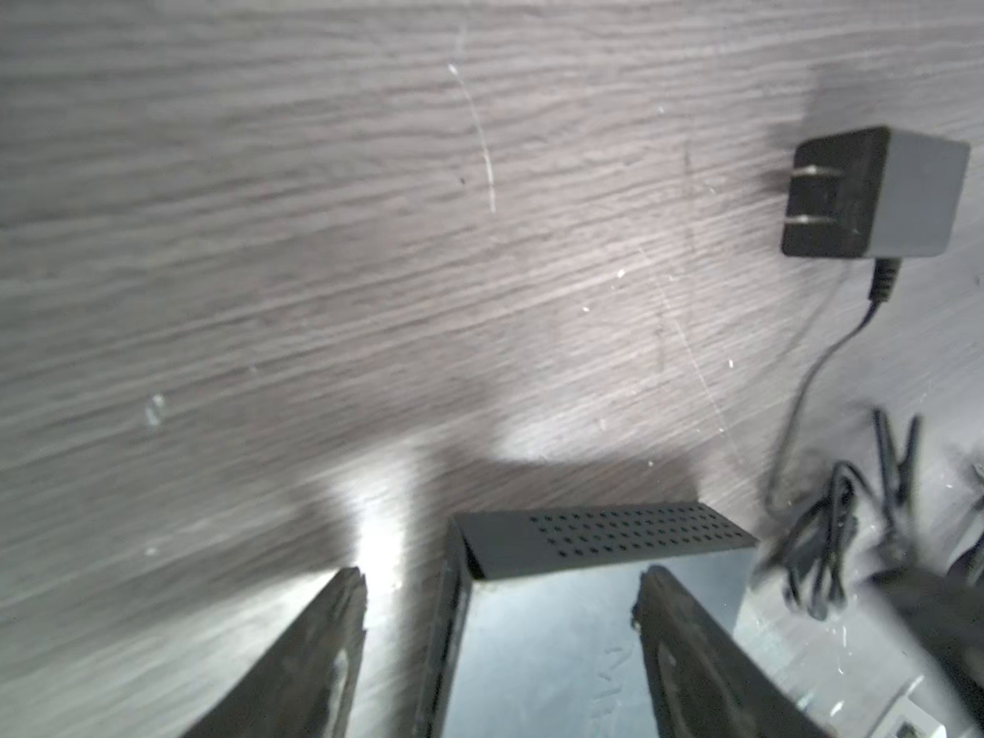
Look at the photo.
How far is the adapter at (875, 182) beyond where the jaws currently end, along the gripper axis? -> 65 mm
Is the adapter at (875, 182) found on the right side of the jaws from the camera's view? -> Yes
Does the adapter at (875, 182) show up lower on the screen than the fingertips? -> No
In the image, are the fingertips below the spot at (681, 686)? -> No
